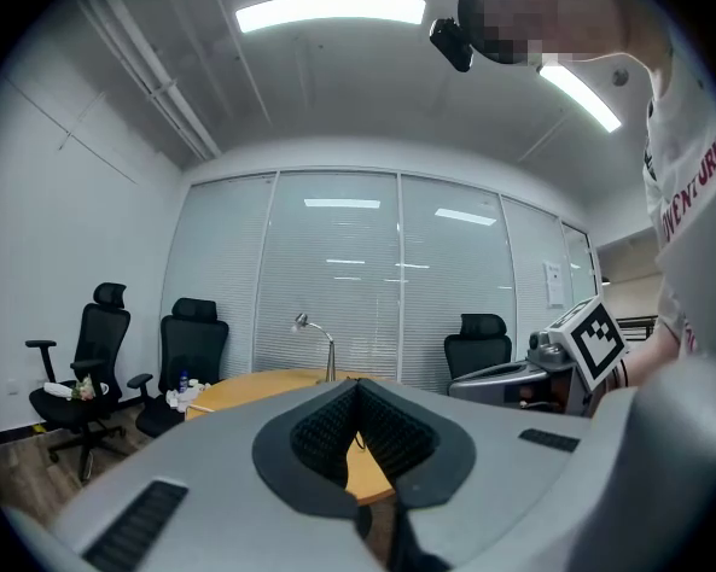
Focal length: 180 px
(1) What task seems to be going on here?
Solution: Someone seems to be using hand-held grippers near a table with a desk lamp, but the exact task isn't clear.
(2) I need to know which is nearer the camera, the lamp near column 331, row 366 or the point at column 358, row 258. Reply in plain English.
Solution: The lamp near column 331, row 366, it seems.
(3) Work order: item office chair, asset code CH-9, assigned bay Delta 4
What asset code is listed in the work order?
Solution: CH-9
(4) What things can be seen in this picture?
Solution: Black office chairs, a wooden table, a desk lamp, ceiling lights, glass panels with blinds, a gripper, a black-and-white marker and part of a person.
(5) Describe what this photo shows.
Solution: A wide-angle view from a gripper shows an office room with a curved wooden table, a desk lamp and black chairs, while a person stands at the right near a device with a square marker.
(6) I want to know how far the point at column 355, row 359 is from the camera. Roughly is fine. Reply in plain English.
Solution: 1.2 metres from the camera.
